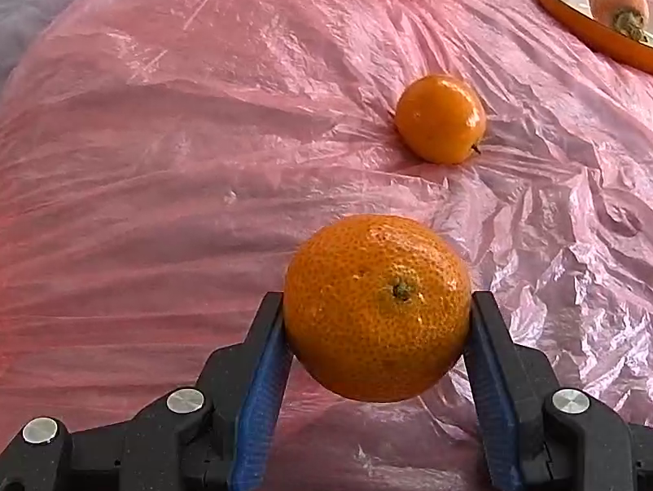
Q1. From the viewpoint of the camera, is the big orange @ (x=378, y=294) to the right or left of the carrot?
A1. left

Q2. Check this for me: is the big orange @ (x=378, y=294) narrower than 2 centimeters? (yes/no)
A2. No

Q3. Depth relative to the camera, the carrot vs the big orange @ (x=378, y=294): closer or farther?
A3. farther

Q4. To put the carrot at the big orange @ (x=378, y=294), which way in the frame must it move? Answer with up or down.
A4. down

